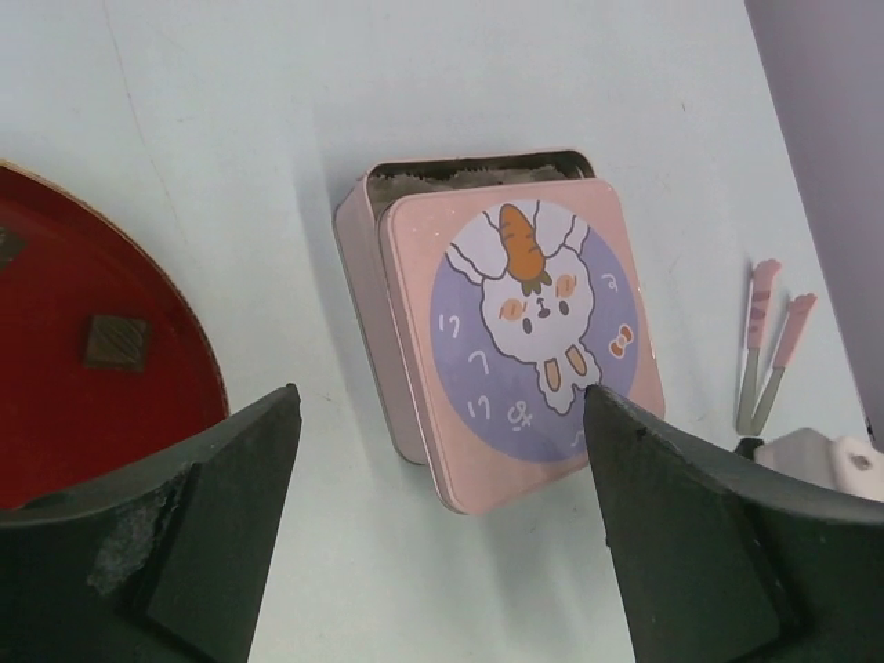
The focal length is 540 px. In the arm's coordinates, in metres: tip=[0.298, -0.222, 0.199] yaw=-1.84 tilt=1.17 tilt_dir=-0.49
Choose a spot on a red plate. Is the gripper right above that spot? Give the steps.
Red plate: at (69, 415)
Going straight down, the gripper lands at: (296, 432)
Gap right in the image ≈ -0.109 m
Gap up in the image ≈ 0.005 m
Image right, in the arm's axes = (cos(yaw), sin(yaw)) = (cos(-1.84), sin(-1.84)) = (-0.266, -0.964)
Image up, in the arm's axes = (-sin(yaw), cos(yaw)) = (0.964, -0.266)
Move = gap right × image right + gap up × image up = -0.109 × (-0.266, -0.964) + 0.005 × (0.964, -0.266) = (0.034, 0.104) m
Target = tip + move = (0.298, -0.222) + (0.034, 0.104) = (0.332, -0.118) m
Distance to move = √(0.034² + 0.104²) = 0.109 m
Lined up (within 0.02 m)? 0.109 ≥ 0.02, so no
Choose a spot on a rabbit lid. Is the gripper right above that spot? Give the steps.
Rabbit lid: at (525, 319)
Going straight down, the gripper lands at: (296, 432)
Gap right in the image ≈ 0.117 m
Gap up in the image ≈ 0.065 m
Image right, in the arm's axes = (cos(yaw), sin(yaw)) = (cos(-1.84), sin(-1.84)) = (-0.266, -0.964)
Image up, in the arm's axes = (-sin(yaw), cos(yaw)) = (0.964, -0.266)
Move = gap right × image right + gap up × image up = 0.117 × (-0.266, -0.964) + 0.065 × (0.964, -0.266) = (0.032, -0.130) m
Target = tip + move = (0.298, -0.222) + (0.032, -0.130) = (0.330, -0.352) m
Distance to move = √(0.032² + (-0.130)²) = 0.134 m
Lined up (within 0.02 m)? 0.134 ≥ 0.02, so no
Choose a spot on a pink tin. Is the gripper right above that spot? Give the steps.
Pink tin: at (362, 276)
Going straight down, the gripper lands at: (296, 432)
Gap right in the image ≈ 0.029 m
Gap up in the image ≈ 0.091 m
Image right, in the arm's axes = (cos(yaw), sin(yaw)) = (cos(-1.84), sin(-1.84)) = (-0.266, -0.964)
Image up, in the arm's axes = (-sin(yaw), cos(yaw)) = (0.964, -0.266)
Move = gap right × image right + gap up × image up = 0.029 × (-0.266, -0.964) + 0.091 × (0.964, -0.266) = (0.080, -0.052) m
Target = tip + move = (0.298, -0.222) + (0.080, -0.052) = (0.378, -0.274) m
Distance to move = √(0.080² + (-0.052)²) = 0.095 m
Lined up (within 0.02 m)? 0.095 ≥ 0.02, so no
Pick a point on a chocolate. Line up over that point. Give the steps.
Chocolate: at (113, 341)
Going straight down, the gripper lands at: (296, 432)
Gap right in the image ≈ -0.094 m
Gap up in the image ≈ 0.041 m
Image right, in the arm's axes = (cos(yaw), sin(yaw)) = (cos(-1.84), sin(-1.84)) = (-0.266, -0.964)
Image up, in the arm's axes = (-sin(yaw), cos(yaw)) = (0.964, -0.266)
Move = gap right × image right + gap up × image up = -0.094 × (-0.266, -0.964) + 0.041 × (0.964, -0.266) = (0.065, 0.080) m
Target = tip + move = (0.298, -0.222) + (0.065, 0.080) = (0.363, -0.142) m
Distance to move = √(0.065² + 0.080²) = 0.103 m
Lined up before the move (within 0.02 m)? 0.103 ≥ 0.02, so no
